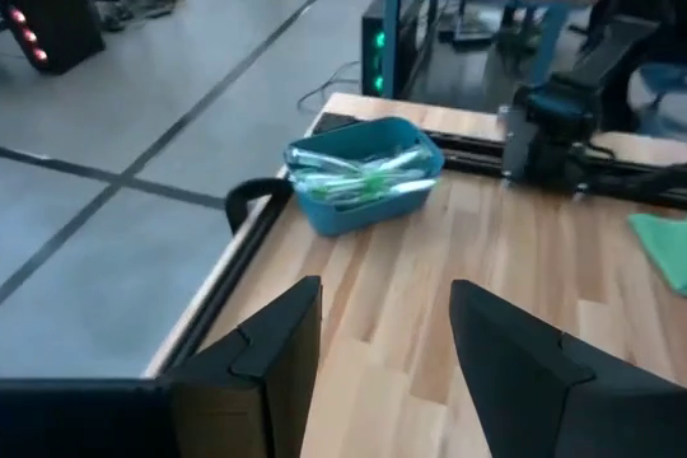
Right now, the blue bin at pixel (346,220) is 44.9 cm from the gripper tips.
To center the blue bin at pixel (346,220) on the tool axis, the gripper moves 1.9 cm to the left and 12.0 cm down.
